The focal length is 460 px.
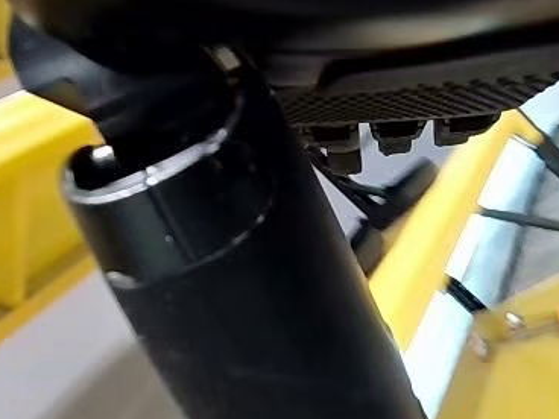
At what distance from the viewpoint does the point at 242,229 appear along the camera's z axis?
0.07m

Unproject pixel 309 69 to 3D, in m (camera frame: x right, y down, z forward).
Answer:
(0.004, -0.020, 0.068)

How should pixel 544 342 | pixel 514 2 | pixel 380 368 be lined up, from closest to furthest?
pixel 514 2 < pixel 380 368 < pixel 544 342

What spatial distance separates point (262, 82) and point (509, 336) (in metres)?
1.12

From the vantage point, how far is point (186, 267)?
0.214ft

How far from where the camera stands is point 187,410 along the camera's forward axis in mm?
75

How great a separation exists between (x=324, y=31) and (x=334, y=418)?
0.06 metres

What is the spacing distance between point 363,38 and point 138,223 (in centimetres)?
3.9

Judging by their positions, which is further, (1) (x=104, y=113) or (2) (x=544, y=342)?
(2) (x=544, y=342)

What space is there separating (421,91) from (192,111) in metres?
0.04

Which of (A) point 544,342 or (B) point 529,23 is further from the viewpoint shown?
(A) point 544,342

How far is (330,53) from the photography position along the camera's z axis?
6.5 cm

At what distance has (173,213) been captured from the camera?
6.3cm

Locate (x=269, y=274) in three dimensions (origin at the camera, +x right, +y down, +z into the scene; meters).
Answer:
(-0.001, 0.009, 0.068)

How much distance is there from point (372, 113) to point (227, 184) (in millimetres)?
31

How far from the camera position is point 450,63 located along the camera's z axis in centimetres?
6.5

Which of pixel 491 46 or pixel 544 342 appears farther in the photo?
pixel 544 342

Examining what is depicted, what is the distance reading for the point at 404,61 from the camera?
6.5cm

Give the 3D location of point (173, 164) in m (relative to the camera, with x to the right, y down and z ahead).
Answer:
(-0.014, -0.006, 0.063)

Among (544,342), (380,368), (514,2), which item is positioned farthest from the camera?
(544,342)

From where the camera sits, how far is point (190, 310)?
6.7 cm

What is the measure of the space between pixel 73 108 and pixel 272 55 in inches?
1.10

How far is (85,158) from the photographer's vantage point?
0.07 m
